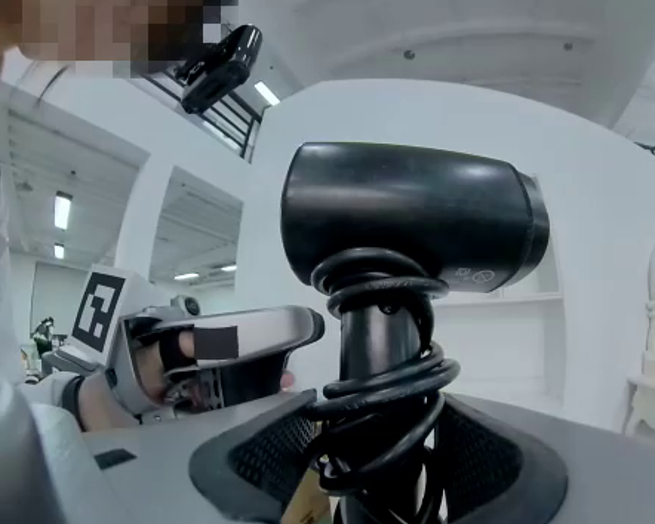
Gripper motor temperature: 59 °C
What distance separates the hair dryer @ (412, 216) from the camera? Answer in a sentence. -> The camera sees the hair dryer @ (412, 216) at a depth of 9.6 cm.
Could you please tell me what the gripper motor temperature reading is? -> The gripper motor temperature reading is 59 °C.
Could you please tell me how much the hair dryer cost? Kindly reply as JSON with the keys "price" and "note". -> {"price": null, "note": "The photo can't show what the hair dryer cost."}
Based on this photo, what's the distance between pixel (384, 173) and the hair dryer @ (412, 216)? Answer in a sentence. -> As the crow flies, pixel (384, 173) to the hair dryer @ (412, 216) is 2.5 cm.
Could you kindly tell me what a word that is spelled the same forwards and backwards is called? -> A palindrome.
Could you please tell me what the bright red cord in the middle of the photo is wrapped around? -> The cord is actually black rather than red, and it is wrapped around the handle of the hair dryer.
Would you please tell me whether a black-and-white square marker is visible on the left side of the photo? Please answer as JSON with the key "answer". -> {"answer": "yes"}
